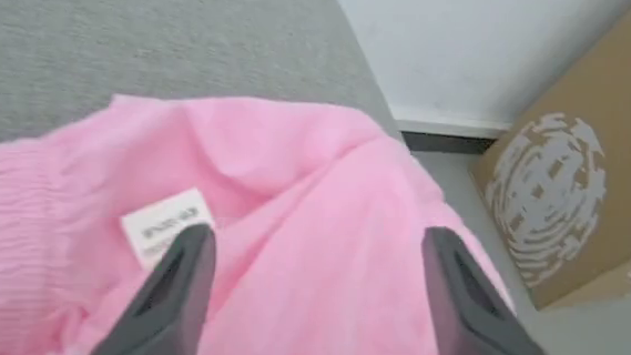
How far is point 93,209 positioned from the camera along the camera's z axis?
0.588 ft

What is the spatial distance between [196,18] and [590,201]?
656mm

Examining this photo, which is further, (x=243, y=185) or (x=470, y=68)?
(x=470, y=68)

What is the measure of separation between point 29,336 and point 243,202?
85mm

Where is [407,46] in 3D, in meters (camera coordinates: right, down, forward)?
(0.116, -0.165, 0.689)

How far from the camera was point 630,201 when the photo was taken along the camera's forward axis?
0.696 metres

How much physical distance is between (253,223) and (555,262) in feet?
2.417

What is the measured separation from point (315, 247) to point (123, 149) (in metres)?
0.076

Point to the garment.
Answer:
[301, 351]

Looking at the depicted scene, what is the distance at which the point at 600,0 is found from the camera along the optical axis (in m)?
0.723

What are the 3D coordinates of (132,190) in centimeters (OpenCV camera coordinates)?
(-6.4, 0.5, 19.1)

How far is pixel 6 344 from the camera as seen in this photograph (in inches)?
5.72

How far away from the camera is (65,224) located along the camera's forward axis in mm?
172

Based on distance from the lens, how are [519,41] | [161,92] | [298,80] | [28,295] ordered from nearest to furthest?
[28,295]
[161,92]
[298,80]
[519,41]

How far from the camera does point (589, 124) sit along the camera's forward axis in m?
0.755

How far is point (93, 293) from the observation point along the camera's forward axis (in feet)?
0.540

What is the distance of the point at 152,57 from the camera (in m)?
0.242

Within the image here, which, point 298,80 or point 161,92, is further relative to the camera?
point 298,80
